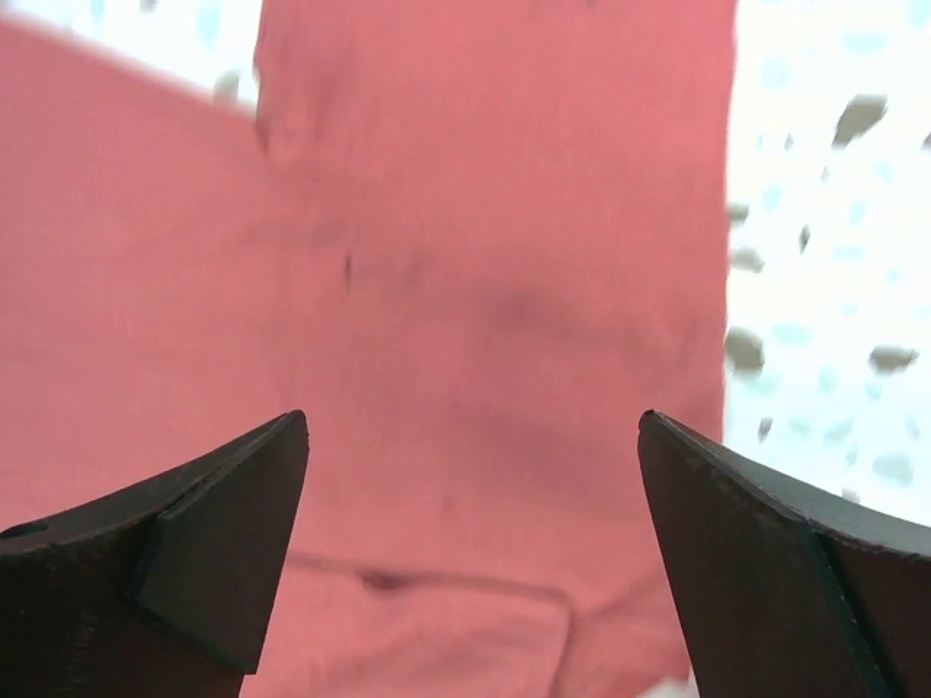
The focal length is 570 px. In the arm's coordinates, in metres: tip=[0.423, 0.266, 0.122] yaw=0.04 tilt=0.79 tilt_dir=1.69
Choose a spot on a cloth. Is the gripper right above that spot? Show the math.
Cloth: at (454, 253)
Where the gripper would land: (493, 376)
Error right in the picture: about -0.016 m
Error up in the picture: about 0.053 m
Picture right, in the arm's axes = (cos(yaw), sin(yaw)) = (cos(0.04), sin(0.04)) = (0.999, 0.040)
Picture up, in the arm's axes = (-sin(yaw), cos(yaw)) = (-0.040, 0.999)
Move = error right * picture right + error up * picture up = -0.016 * (0.999, 0.040) + 0.053 * (-0.040, 0.999) = (-0.018, 0.052) m
Target = tip + move = (0.423, 0.266) + (-0.018, 0.052) = (0.405, 0.318) m
Distance to move = sqrt((-0.018)^2 + 0.052^2) = 0.055 m
Lined up (within 0.02 m)? 0.055 >= 0.02, so no
